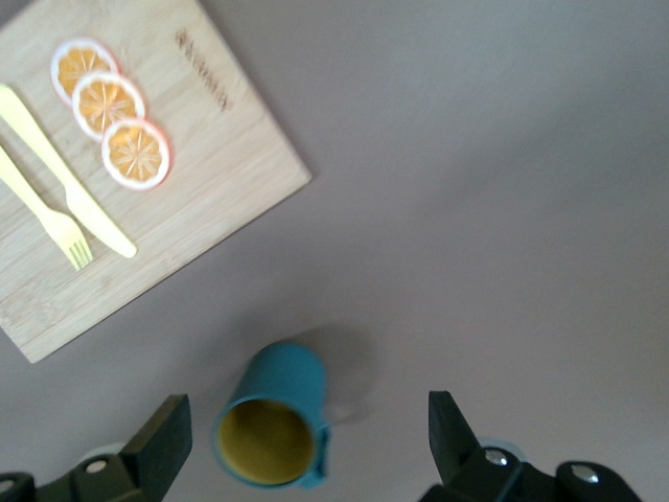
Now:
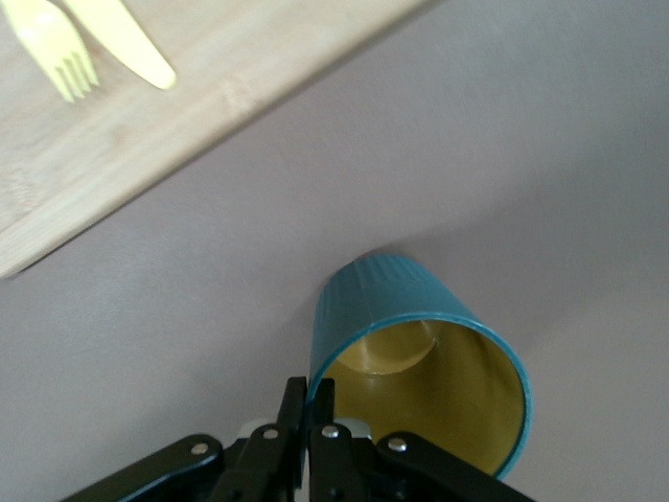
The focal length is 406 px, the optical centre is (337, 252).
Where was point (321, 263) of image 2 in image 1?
[231, 345]
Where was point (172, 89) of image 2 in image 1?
[136, 256]
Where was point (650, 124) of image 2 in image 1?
[410, 262]
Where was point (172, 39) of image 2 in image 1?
[134, 230]
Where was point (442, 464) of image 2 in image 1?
on the gripper
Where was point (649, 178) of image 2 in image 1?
[415, 291]
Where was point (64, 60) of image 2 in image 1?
[73, 243]
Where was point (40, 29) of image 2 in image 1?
[60, 229]
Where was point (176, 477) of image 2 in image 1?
on the gripper
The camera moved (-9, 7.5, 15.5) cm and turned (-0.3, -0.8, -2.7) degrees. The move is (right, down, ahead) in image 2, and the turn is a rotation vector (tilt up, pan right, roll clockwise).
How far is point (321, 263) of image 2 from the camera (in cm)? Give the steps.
In image 1: (231, 345)
Lens distortion: small
With the camera's turn undone = (231, 345) rotated by (0.3, 0.8, 2.7) degrees = (233, 337)
Disparity in x = 233 - 321 = -88 px
Pixels from centre = 233 - 337 = -104 px
Depth = (focal length · move right - pixels from centre · move ahead) / disparity = (406 · (-9) - (-104) · 15.5) / (-88) = (-3654 - (-1612)) / (-88) = -2042 / (-88) = 23.2 cm
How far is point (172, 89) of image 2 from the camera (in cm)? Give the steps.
In image 1: (136, 256)
Lens distortion: small
With the camera's turn undone = (136, 256) rotated by (0.3, 0.8, 2.7) degrees = (143, 245)
Disparity in y = 245 - 89 = 156 px
Pixels from centre = 245 - 252 = -7 px
Depth = (focal length · move down - pixels from centre · move ahead) / disparity = (406 · 7.5 - (-7) · 15.5) / 156 = (3045 - (-108.5)) / 156 = 3153.5 / 156 = 20.2 cm
